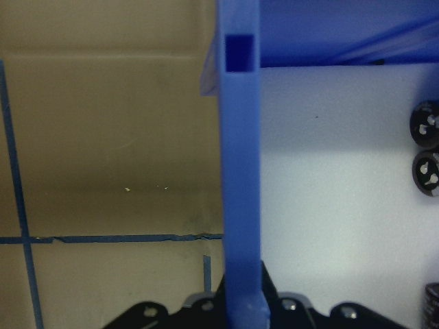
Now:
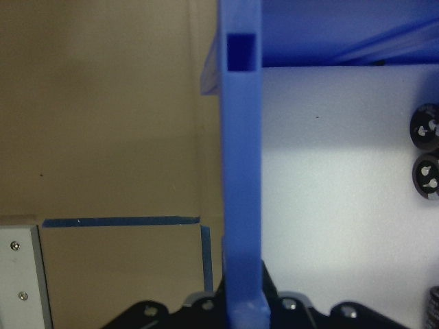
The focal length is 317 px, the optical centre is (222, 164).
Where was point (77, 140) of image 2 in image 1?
out of view
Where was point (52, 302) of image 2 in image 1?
out of view
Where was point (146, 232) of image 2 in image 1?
out of view
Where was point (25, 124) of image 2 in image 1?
out of view
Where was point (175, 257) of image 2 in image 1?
out of view
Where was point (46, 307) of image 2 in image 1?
out of view
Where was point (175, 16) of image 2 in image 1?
out of view
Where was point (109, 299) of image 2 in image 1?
out of view
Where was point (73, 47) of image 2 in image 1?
out of view
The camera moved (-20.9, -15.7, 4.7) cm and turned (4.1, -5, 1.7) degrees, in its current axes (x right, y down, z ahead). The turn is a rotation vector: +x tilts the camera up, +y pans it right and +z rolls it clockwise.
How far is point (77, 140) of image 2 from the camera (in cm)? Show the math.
In image 1: out of view, so can't triangulate
Depth ≈ 34.4 cm
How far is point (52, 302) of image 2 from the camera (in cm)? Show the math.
In image 1: out of view, so can't triangulate
Depth ≈ 37.2 cm
